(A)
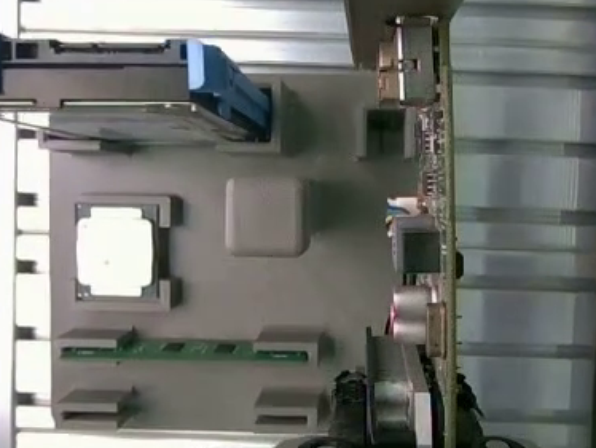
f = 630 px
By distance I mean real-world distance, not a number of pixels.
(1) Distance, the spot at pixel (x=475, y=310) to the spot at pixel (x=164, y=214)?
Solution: Best guess: 0.186 m.
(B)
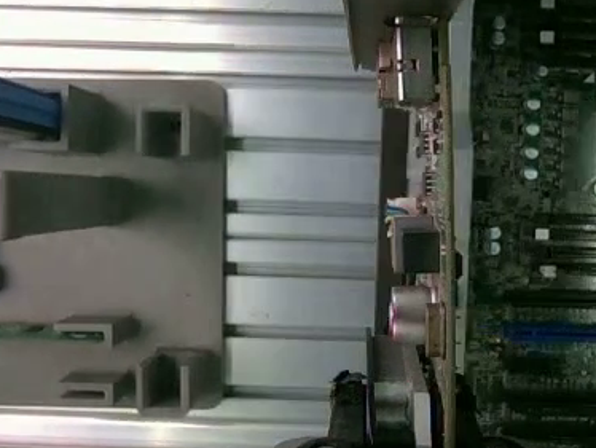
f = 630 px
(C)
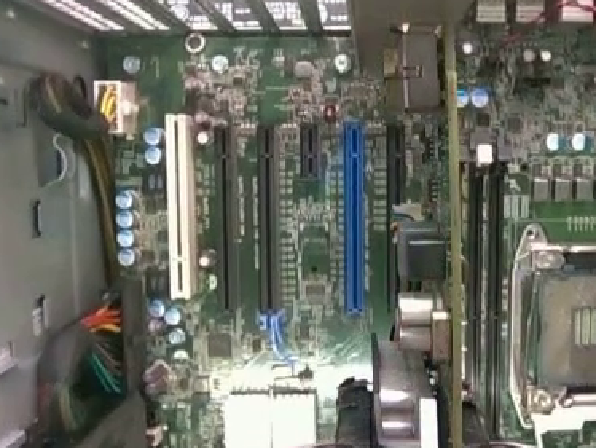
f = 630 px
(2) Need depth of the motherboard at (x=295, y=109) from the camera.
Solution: Roughly 0.302 m from the viewpoint.
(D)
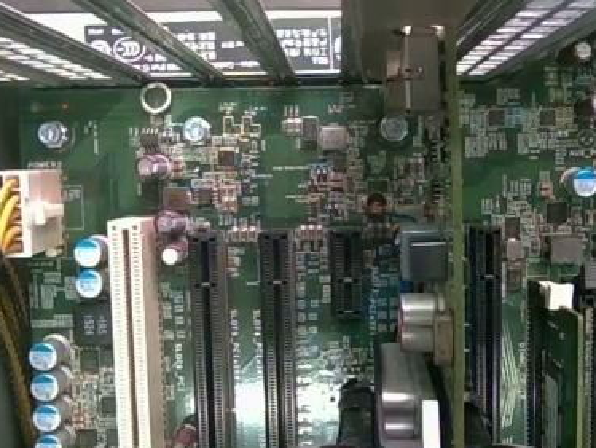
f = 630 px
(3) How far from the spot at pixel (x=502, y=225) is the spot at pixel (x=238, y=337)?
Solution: Approximately 0.087 m.
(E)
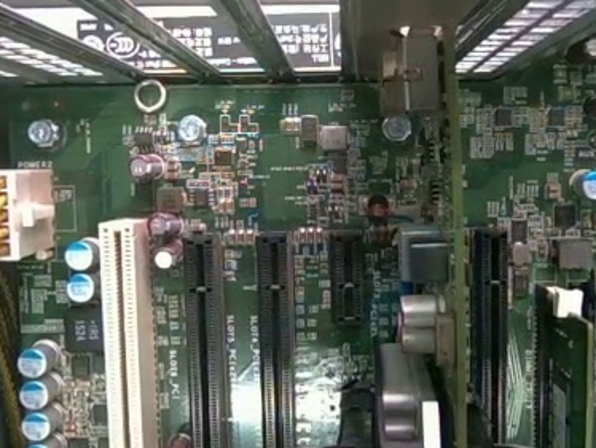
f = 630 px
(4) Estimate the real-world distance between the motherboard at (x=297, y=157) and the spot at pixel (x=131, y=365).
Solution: Best guess: 0.073 m.
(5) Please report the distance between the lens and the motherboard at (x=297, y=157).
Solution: Roughly 0.181 m from the viewpoint.
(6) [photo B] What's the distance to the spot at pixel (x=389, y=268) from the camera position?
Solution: Roughly 0.376 m.
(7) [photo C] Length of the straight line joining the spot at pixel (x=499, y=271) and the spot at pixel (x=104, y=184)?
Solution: Estimated: 0.193 m.
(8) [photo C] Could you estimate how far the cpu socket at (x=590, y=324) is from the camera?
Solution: Close to 0.298 m.
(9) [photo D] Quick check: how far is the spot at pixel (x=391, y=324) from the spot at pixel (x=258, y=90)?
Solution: ~0.080 m
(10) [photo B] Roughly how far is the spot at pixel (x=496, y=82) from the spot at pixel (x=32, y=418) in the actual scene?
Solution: It comes to 0.363 m.
